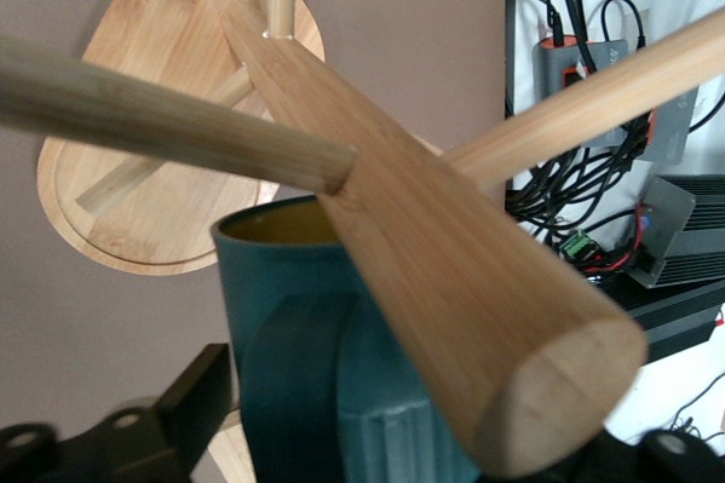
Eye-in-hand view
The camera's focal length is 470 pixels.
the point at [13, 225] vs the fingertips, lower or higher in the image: higher
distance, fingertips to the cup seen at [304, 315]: 8.0 cm
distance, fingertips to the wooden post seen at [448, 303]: 12.1 cm
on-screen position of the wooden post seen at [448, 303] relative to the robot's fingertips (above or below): above
